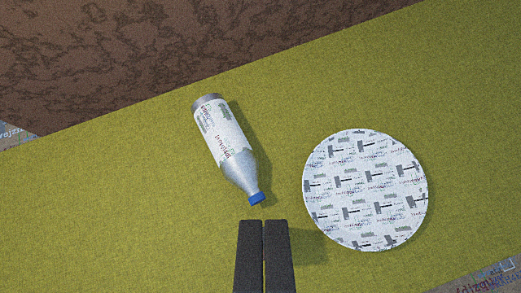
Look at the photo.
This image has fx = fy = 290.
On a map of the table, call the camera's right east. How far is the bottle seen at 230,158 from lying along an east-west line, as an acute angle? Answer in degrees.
~62 degrees
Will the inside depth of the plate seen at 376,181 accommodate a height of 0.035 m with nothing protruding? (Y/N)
N
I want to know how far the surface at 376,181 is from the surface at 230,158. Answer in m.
~0.271 m
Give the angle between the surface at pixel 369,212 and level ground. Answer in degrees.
~0 degrees
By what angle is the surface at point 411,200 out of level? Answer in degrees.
~39 degrees
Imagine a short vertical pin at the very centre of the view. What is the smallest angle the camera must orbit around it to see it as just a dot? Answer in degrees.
~18 degrees
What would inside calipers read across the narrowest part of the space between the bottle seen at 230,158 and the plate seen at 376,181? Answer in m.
~0.065 m
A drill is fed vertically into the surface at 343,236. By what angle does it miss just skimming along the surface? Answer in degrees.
~49 degrees
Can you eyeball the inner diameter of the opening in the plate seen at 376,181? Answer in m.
~0.213 m
